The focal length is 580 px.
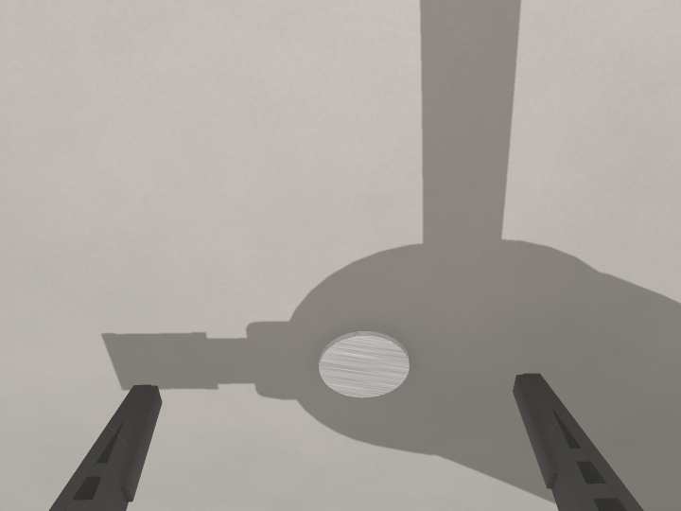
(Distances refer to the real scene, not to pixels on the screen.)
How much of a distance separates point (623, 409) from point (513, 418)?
0.094ft

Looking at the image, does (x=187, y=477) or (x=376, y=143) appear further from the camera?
(x=187, y=477)

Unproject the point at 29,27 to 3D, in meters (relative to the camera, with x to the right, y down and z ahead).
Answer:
(-0.050, -0.037, 0.093)

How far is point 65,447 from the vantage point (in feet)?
0.532

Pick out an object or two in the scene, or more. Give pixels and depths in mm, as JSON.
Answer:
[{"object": "coin", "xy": [364, 364], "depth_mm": 139}]

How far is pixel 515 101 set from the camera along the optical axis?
10.1 centimetres

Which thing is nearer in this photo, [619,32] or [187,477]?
[619,32]

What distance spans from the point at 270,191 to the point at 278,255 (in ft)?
0.051

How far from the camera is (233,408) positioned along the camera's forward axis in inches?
5.98

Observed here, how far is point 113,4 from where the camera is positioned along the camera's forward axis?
9.1 cm

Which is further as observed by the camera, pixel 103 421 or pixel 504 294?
pixel 103 421

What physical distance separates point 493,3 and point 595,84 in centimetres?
2.4

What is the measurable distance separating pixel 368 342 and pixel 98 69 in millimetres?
79

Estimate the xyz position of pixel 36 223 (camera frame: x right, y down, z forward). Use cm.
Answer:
(-6.1, -0.6, 11.6)

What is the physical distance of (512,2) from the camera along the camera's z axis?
9.1 cm

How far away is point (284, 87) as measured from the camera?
9.9 cm

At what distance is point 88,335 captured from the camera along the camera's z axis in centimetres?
13.6

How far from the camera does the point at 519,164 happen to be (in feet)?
0.356
